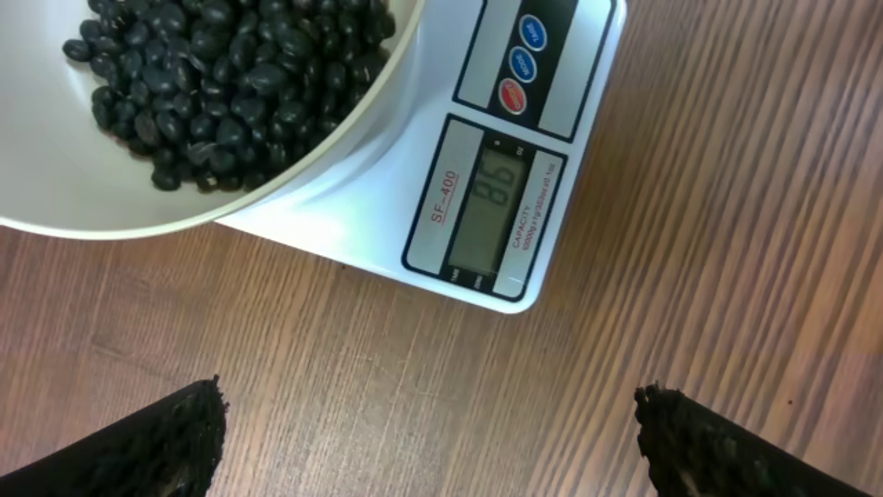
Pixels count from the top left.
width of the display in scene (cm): 2
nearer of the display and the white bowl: white bowl
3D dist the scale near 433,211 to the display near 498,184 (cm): 3
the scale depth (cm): 19
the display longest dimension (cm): 5
